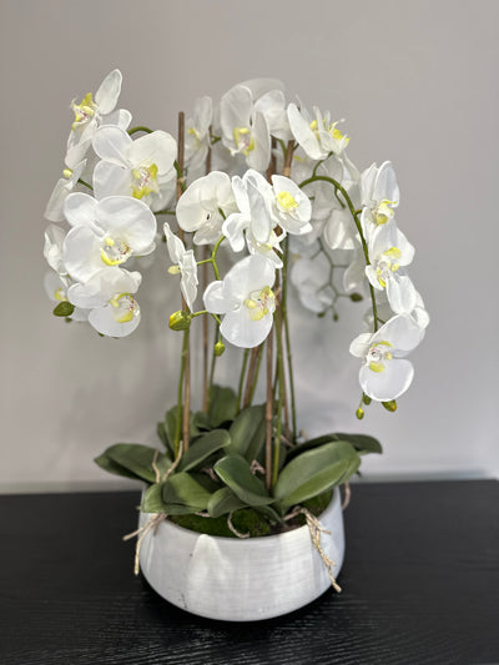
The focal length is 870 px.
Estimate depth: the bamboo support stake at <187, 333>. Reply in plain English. About 100.4 cm from the camera.
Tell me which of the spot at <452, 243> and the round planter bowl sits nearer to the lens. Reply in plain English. Going with the round planter bowl.
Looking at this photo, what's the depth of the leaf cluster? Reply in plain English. The depth is 104.0 cm.
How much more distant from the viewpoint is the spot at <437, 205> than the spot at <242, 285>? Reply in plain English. It's 44.4 cm farther away.
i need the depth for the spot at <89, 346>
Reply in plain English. The camera is 135.8 cm from the spot at <89, 346>.
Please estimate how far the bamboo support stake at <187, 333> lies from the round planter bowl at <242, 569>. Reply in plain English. Estimated: 29.1 cm.
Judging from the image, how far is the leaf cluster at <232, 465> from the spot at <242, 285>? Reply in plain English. Straight line: 25.0 cm.
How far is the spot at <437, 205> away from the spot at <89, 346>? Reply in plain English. approx 58.6 cm
